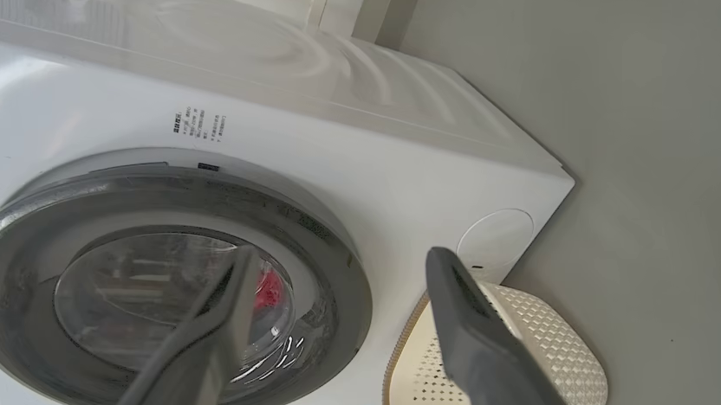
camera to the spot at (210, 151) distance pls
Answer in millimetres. approx. 432 millimetres
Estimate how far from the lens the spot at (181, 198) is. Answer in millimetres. approx. 401 millimetres
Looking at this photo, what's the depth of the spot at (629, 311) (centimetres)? approx. 50.4 centimetres
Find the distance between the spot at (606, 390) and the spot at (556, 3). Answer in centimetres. approx. 57.5 centimetres
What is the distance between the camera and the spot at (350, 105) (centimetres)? approx. 50.4 centimetres
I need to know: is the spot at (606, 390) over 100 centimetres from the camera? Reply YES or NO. NO
